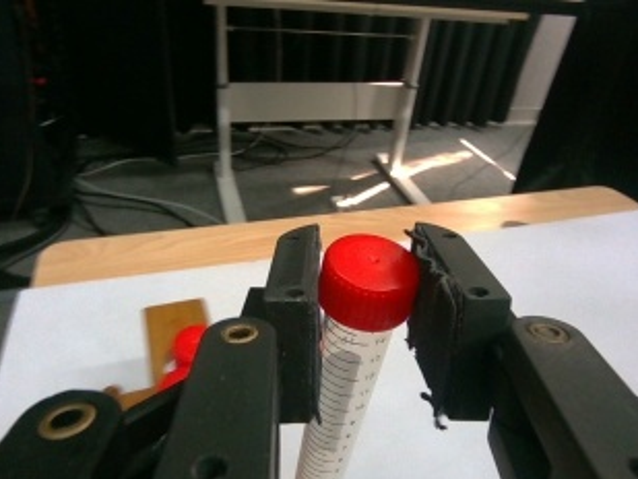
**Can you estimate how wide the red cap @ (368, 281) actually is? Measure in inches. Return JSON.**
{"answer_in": 0.8}

